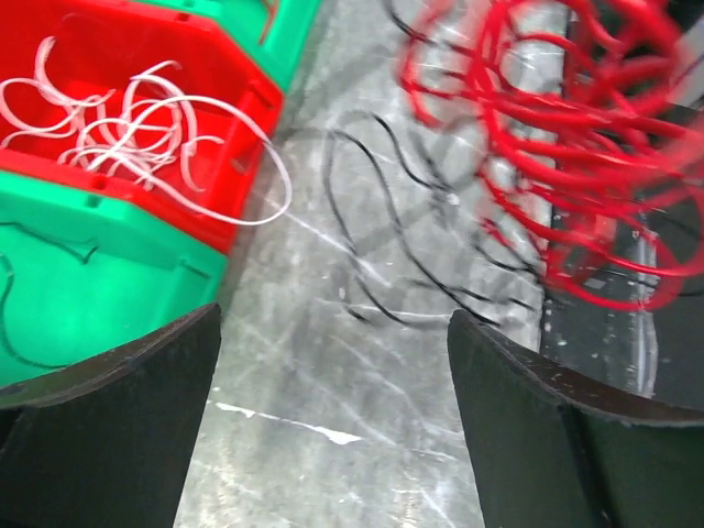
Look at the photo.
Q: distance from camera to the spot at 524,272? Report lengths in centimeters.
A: 29.6
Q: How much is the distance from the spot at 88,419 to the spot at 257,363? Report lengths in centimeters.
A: 19.2
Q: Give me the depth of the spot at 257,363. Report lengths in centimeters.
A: 26.5
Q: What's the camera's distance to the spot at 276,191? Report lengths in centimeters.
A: 30.2
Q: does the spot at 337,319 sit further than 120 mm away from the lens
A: Yep
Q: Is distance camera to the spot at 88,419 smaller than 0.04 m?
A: Nope
